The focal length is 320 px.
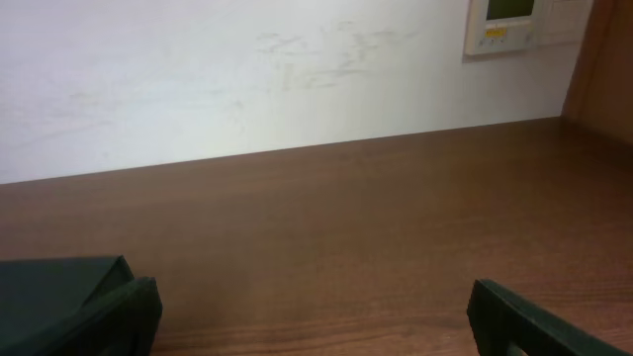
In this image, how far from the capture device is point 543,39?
1.859 ft

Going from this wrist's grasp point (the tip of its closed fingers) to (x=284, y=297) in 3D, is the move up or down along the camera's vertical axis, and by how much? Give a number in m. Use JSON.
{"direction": "down", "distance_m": 0.084}

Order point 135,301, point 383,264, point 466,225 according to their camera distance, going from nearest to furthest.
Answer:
1. point 135,301
2. point 383,264
3. point 466,225

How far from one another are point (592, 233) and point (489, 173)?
15.5 centimetres

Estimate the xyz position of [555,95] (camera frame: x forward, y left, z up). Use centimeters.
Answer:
(63.1, -48.0, 16.2)

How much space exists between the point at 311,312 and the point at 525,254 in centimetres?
23.3

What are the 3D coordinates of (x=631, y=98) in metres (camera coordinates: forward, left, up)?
(0.520, -0.519, 0.128)

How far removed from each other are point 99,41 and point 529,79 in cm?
76.6

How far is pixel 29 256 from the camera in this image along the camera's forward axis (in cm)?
41.0

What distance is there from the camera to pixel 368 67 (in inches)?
22.54

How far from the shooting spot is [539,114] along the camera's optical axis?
0.647 m

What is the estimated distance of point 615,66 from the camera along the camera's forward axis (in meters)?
0.538

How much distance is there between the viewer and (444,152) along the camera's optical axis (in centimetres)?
55.7

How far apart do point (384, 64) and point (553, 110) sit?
37.4 cm

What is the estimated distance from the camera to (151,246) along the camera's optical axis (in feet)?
1.327

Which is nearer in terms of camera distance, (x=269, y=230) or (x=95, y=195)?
(x=269, y=230)

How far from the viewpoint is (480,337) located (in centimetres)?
8.9

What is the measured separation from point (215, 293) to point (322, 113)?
386mm

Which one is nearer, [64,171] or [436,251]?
[436,251]

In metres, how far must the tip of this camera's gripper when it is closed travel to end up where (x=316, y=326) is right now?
0.212

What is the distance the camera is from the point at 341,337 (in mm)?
272

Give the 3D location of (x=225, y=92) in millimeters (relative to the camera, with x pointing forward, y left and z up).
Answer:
(572, 158, 151)

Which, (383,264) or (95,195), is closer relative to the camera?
(383,264)

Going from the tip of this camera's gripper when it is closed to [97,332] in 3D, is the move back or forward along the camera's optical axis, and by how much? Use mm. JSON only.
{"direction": "back", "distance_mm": 26}

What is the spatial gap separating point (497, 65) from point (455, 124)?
0.412 ft

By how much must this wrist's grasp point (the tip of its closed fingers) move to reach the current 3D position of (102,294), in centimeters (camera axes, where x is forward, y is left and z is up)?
(14.7, 16.0, -5.4)

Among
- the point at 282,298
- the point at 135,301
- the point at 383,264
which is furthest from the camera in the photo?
the point at 383,264
